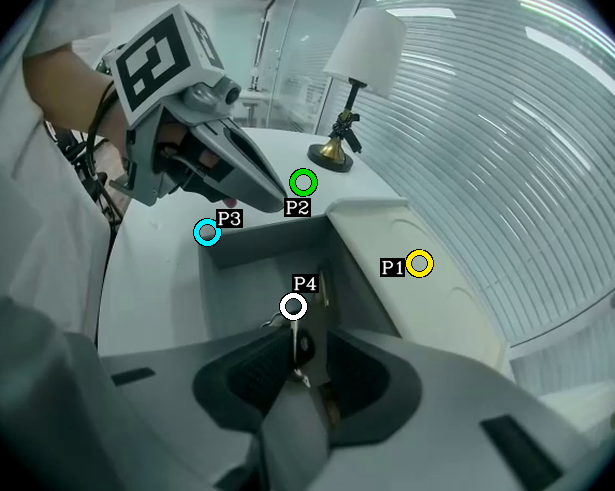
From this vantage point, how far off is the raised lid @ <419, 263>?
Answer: Approximately 15 centimetres.
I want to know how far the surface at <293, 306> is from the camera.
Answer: Approximately 16 centimetres.
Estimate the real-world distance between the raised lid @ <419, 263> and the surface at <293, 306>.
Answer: Approximately 14 centimetres.
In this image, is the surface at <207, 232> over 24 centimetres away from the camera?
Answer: No.
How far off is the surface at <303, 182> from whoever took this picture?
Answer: Approximately 32 centimetres.
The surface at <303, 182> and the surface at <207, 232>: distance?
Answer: Approximately 21 centimetres.
